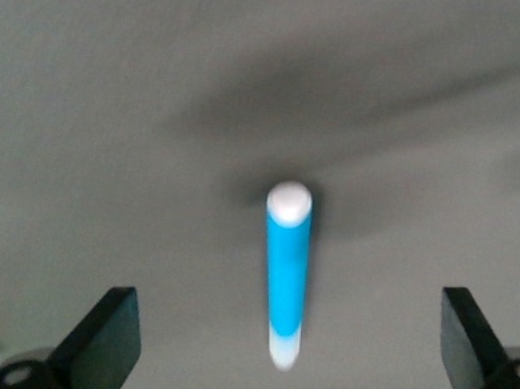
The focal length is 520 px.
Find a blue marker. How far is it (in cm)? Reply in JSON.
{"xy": [290, 202], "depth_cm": 17.6}
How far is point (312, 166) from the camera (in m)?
0.177
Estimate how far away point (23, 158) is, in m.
0.167
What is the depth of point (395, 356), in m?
0.299
